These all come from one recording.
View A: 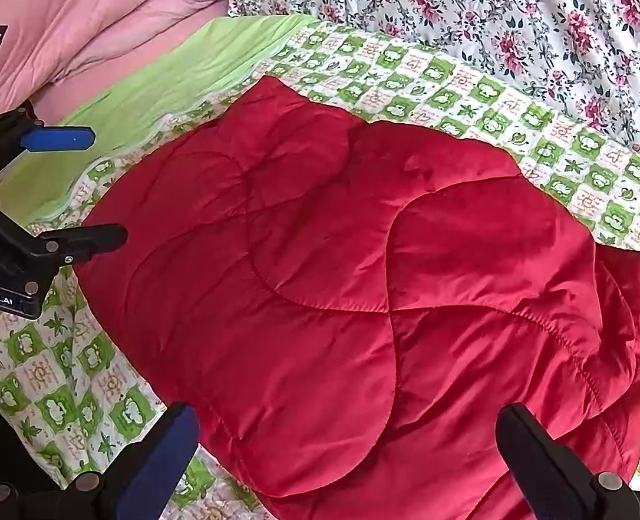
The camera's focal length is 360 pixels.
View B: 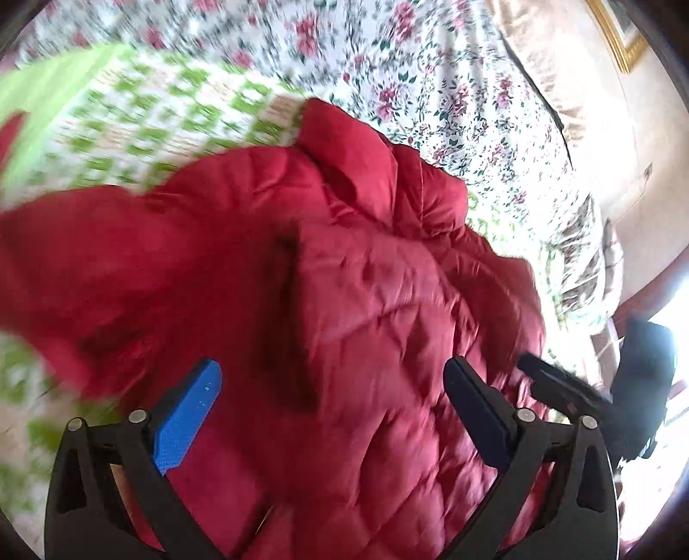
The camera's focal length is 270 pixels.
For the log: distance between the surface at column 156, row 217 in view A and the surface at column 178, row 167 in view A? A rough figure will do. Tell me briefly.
Somewhere around 0.06 m.

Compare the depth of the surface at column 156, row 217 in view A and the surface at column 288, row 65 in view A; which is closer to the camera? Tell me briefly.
Going with the surface at column 156, row 217 in view A.

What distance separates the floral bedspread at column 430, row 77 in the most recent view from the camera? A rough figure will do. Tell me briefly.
0.27 m from the camera.

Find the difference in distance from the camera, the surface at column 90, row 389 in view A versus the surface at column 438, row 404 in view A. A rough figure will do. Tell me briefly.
It's 0.13 m deeper.

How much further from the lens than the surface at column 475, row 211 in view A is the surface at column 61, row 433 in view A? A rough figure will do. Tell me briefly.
The surface at column 61, row 433 in view A sits 0.04 m further back.

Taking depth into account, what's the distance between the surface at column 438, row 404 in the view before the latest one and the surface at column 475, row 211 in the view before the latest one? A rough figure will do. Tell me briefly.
Somewhere around 0.13 m.

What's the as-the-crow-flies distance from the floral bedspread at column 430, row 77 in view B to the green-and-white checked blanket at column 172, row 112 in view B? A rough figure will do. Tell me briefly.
It comes to 0.33 m.

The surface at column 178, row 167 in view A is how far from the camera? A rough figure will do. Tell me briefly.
Depth: 0.31 m.

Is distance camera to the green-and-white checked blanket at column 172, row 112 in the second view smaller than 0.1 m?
nope

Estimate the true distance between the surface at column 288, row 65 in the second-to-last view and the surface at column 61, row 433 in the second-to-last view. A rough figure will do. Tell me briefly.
About 0.63 m.

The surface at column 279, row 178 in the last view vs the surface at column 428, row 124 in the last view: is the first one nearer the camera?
yep

